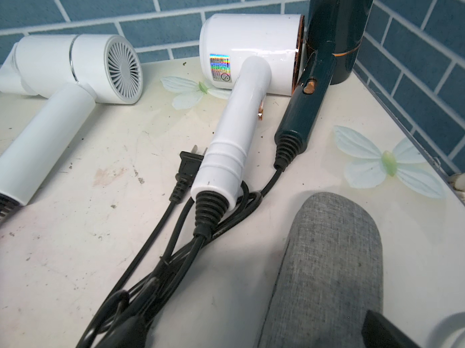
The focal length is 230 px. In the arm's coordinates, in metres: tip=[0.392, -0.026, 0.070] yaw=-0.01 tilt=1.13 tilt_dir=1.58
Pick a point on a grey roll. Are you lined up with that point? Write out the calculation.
Grey roll: pixel (323, 265)
Where the gripper would land if it went straight down: (251, 341)
Gap right in the image ≈ 0.042 m
Gap up in the image ≈ 0.030 m
Image right, in the arm's axes = (cos(yaw), sin(yaw)) = (cos(-0.01), sin(-0.01)) = (1.000, -0.010)
Image up, in the arm's axes = (-sin(yaw), cos(yaw)) = (0.010, 1.000)
Move = gap right × image right + gap up × image up = 0.042 × (1.000, -0.010) + 0.030 × (0.010, 1.000) = (0.042, 0.030) m
Goal = tip + move = (0.392, -0.026) + (0.042, 0.030) = (0.434, 0.004) m
Length of the move = √(0.042² + 0.030²) = 0.052 m
Lined up (within 0.02 m)? 0.052 ≥ 0.02, so no
